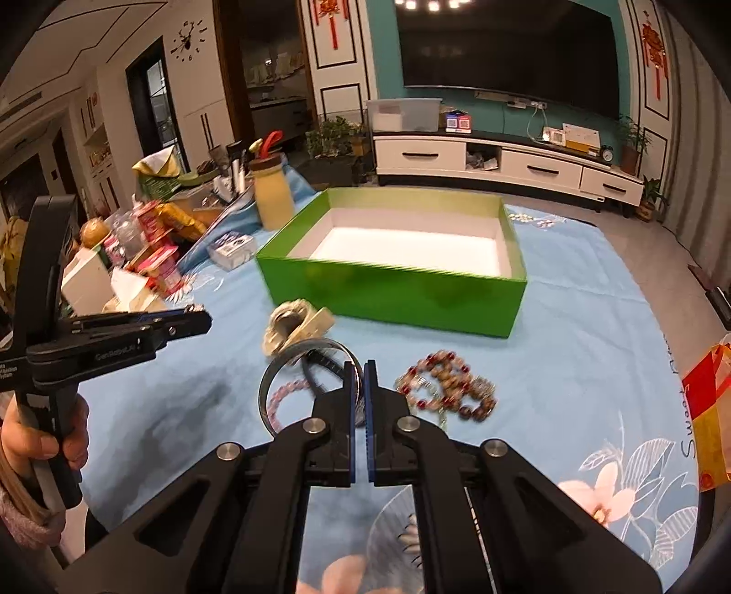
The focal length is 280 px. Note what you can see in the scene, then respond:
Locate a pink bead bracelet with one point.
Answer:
[284, 392]

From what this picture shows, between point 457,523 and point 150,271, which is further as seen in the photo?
point 150,271

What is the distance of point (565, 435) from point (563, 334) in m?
0.12

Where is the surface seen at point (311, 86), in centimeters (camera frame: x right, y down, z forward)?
(-38.3, -164.6, 171.3)

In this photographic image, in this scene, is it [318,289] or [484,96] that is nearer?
[318,289]

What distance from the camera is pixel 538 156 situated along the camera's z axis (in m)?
1.36

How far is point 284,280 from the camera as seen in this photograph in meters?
0.30

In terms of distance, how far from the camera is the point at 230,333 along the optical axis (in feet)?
1.00

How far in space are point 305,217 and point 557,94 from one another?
2.07m

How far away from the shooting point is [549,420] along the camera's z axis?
0.18 meters

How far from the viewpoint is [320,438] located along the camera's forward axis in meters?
0.07

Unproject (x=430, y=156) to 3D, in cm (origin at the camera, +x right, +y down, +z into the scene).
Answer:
(44.6, -91.2, 161.4)

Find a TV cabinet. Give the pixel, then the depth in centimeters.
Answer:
[503,167], 150.5 centimeters

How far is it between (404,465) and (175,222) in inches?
21.91

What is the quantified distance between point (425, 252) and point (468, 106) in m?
1.87

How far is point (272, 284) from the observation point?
1.008ft

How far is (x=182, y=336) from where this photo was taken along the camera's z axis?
0.555 ft

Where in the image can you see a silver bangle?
(293, 361)

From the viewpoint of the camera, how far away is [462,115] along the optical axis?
1.44 metres

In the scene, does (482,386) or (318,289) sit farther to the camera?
(318,289)
